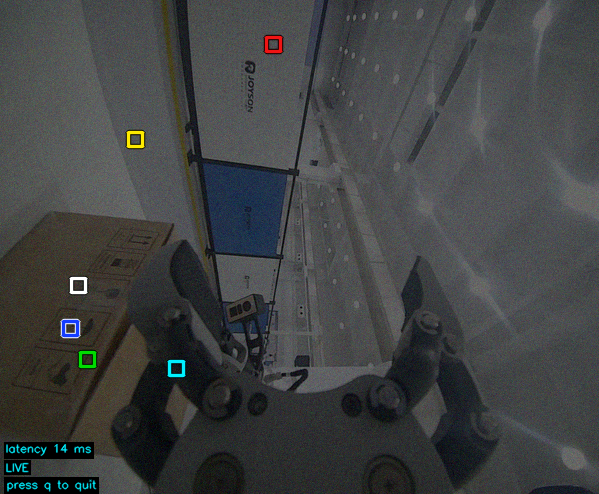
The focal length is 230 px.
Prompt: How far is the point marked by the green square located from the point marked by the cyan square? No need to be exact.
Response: Around 7 inches.

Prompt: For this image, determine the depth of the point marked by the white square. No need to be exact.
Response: Around 8 inches.

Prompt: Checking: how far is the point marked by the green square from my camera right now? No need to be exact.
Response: Around 6 inches.

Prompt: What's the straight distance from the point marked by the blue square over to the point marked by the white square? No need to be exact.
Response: Around 2 inches.

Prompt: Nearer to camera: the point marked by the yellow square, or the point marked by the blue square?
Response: The point marked by the blue square.

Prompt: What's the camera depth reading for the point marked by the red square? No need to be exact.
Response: Around 66 inches.

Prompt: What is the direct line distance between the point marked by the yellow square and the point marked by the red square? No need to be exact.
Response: Around 50 inches.

